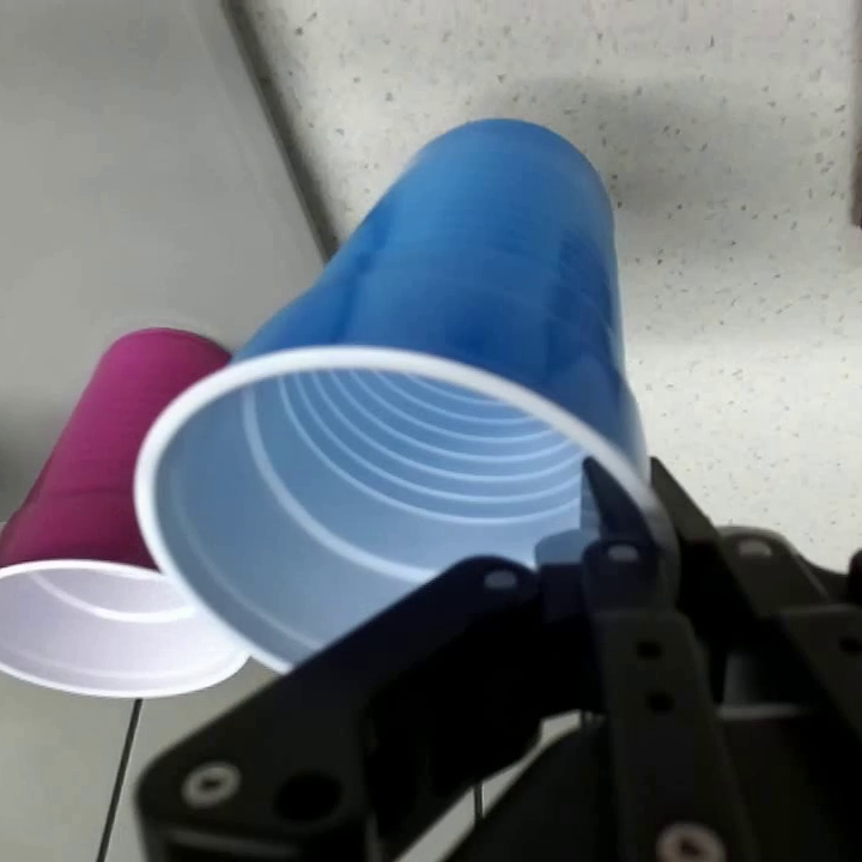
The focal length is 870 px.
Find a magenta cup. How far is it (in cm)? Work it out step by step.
Position in the image: (73, 618)
Edge pixels: (84, 390), (101, 695)
Span in pixels = √((101 - 84)² + (695 - 390)²) = 305 px
True span ≈ 11.2 cm
Distance from the camera = focal length · true span / span in pixels = 870 · 11.2 / 305 = 31.9 cm
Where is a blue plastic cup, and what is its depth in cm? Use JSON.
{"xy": [365, 459], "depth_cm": 21.1}
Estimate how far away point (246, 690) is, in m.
0.537
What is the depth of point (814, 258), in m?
0.331
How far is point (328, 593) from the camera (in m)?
0.189
